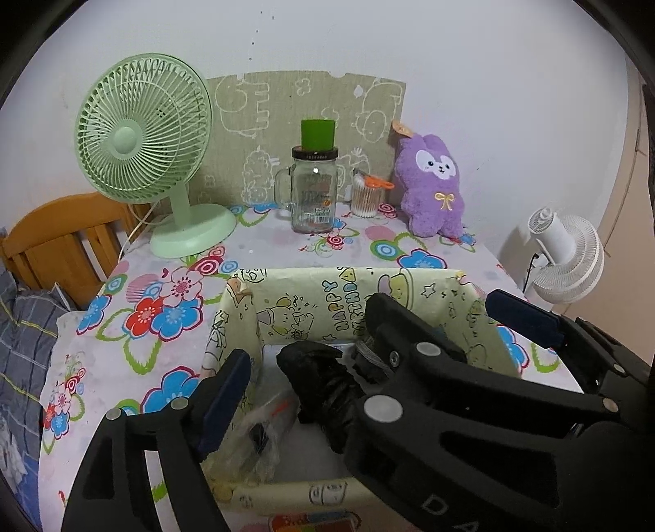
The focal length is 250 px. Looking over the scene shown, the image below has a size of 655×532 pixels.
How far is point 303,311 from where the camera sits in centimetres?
20.6

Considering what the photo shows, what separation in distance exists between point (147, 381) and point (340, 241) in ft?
1.123

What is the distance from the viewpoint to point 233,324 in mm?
165

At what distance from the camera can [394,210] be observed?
0.519m

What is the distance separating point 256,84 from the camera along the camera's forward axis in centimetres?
34.5

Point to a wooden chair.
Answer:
(61,246)

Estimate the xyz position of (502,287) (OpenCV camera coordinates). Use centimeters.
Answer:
(28.4, 0.2, 34.7)

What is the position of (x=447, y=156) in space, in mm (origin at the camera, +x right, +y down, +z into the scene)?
(237, -262, 423)

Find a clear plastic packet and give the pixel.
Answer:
(261, 430)

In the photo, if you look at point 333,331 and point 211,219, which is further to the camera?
point 211,219

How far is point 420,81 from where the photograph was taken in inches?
14.35

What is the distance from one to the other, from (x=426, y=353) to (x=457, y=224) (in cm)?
44.7

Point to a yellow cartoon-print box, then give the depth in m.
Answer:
[287, 287], 0.190 m

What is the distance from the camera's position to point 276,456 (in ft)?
0.527

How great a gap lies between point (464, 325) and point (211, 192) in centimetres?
52.9

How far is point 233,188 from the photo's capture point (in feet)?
1.592

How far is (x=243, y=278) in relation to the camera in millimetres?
183

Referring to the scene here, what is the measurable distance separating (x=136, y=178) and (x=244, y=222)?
0.770 feet

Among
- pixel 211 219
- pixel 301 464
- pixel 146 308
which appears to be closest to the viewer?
pixel 301 464

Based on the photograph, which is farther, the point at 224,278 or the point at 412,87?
the point at 412,87

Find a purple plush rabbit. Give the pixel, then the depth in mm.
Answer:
(429, 187), 408 mm
